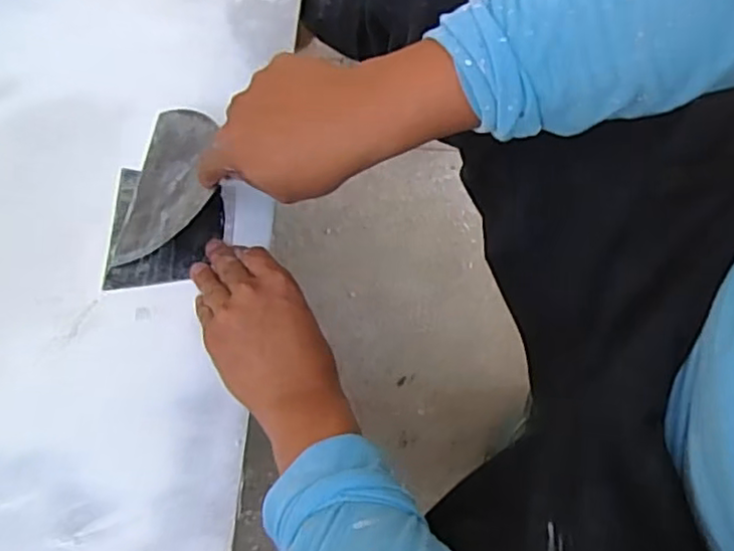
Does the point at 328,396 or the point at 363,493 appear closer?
the point at 363,493

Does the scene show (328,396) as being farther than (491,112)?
Yes

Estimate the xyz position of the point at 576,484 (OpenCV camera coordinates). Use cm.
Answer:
(11.0, 11.0, 34.7)

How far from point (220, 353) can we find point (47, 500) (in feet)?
0.540

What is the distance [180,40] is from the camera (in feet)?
2.027

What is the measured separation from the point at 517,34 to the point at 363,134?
95mm

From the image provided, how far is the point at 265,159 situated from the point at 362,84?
7.6 cm

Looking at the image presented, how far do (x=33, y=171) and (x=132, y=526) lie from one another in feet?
1.013

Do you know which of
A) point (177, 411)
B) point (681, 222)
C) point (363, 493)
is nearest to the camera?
point (363, 493)

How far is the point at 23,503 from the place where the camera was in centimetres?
46.8

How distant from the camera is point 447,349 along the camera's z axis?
87.3cm

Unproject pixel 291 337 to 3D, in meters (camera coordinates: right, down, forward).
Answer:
(-0.052, 0.042, 0.447)

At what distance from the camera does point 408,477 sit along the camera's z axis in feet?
2.640

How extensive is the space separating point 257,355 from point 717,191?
0.304 metres

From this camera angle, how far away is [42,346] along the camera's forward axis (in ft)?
1.668

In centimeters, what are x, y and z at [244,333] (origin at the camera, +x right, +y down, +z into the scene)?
(-8.2, 3.9, 44.4)

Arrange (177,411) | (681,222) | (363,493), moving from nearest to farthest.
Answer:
(363,493) → (681,222) → (177,411)

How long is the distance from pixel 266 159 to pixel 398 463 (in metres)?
0.518

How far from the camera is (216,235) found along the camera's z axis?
544 mm

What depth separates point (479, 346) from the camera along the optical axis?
0.877 m

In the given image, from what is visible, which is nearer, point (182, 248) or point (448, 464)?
point (182, 248)

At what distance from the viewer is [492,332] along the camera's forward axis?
0.883 m

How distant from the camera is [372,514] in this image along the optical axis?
13.26 inches
